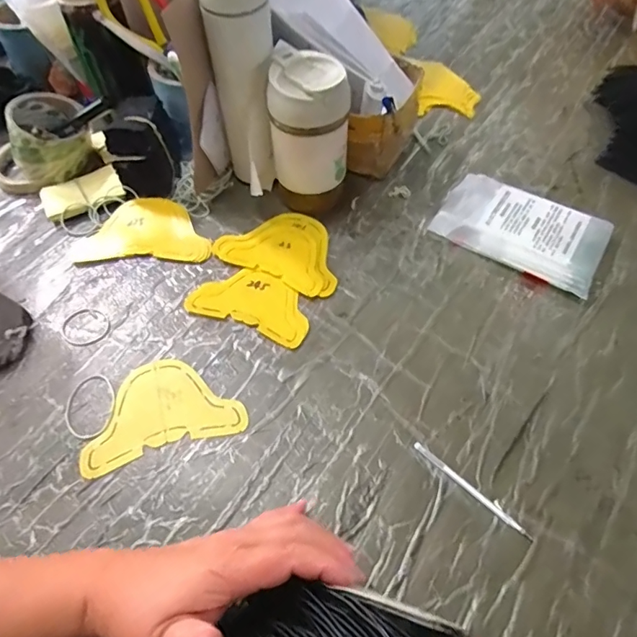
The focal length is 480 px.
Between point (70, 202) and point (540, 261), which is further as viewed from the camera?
point (70, 202)

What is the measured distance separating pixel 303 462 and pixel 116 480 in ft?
0.514

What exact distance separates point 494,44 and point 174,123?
0.514m

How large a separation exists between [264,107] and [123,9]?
24.2 cm

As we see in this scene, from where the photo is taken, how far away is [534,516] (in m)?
0.384

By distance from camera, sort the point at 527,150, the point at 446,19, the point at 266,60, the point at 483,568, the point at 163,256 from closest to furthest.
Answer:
the point at 483,568, the point at 266,60, the point at 163,256, the point at 527,150, the point at 446,19

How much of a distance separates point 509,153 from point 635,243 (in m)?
0.189

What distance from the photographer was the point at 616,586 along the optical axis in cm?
35.4

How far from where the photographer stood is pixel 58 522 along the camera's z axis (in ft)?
1.261

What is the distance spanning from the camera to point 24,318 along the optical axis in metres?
0.480

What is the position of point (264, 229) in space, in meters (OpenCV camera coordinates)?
(-0.063, -0.103, 0.559)

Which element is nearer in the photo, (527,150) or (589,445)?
(589,445)

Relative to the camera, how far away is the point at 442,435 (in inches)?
16.70

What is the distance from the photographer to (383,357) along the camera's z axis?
1.534 ft

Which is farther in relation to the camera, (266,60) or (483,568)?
(266,60)

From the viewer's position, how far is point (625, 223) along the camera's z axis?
0.551 meters

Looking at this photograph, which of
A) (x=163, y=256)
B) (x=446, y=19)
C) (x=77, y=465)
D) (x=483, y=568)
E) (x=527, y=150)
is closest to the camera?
(x=483, y=568)

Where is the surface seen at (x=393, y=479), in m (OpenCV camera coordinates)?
(0.063, 0.134, 0.403)

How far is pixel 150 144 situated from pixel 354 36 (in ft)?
0.912

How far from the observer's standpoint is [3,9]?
24.87 inches

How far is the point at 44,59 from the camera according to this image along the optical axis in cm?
66.9

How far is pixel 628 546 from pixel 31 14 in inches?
32.87

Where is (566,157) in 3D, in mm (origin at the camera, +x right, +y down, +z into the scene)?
(315, -205, 615)
